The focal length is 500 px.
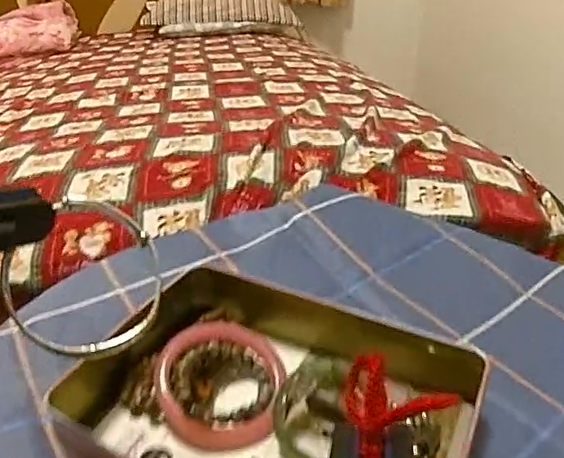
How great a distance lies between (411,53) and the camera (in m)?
2.538

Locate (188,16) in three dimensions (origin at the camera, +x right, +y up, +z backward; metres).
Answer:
(-0.402, 0.871, -1.892)

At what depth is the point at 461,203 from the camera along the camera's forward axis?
0.557 meters

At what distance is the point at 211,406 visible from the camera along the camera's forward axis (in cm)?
28.1

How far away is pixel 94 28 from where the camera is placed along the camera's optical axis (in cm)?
207.4

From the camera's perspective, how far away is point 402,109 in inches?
37.29

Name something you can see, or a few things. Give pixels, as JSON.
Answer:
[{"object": "pink bangle", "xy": [218, 390]}, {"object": "silver ring bangle", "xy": [88, 288]}]

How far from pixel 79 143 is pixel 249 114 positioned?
0.298 meters

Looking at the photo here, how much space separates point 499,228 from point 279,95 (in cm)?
56.0

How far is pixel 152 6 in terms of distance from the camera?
2075 millimetres

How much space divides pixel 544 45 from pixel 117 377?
1845mm

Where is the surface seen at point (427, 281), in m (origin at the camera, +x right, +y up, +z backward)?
(0.119, -0.042, -0.396)

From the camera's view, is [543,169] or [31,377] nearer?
[31,377]

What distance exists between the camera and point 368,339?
296 mm

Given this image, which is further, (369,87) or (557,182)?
(557,182)

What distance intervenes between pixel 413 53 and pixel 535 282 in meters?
2.419

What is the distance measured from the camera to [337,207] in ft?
1.519

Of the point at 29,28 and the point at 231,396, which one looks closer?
the point at 231,396
